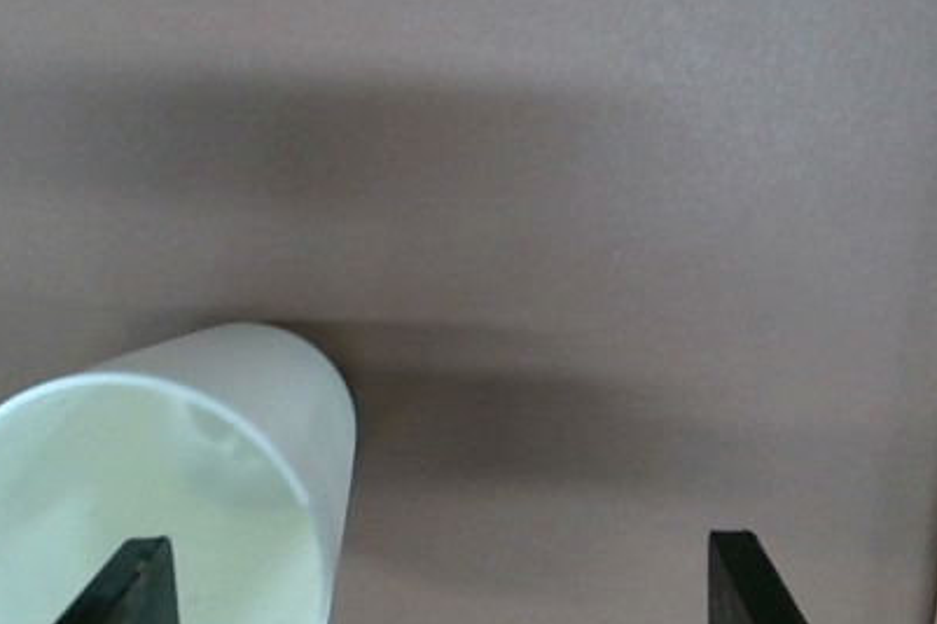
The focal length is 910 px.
To drag the cup at (206, 440) toward the middle of the image, which side of it do you hold, right or left?
1: left
2: right
Answer: 2
If the gripper must move toward the cup at (206, 440), should it shift left or right in this view?
1: right
2: left
Answer: 2
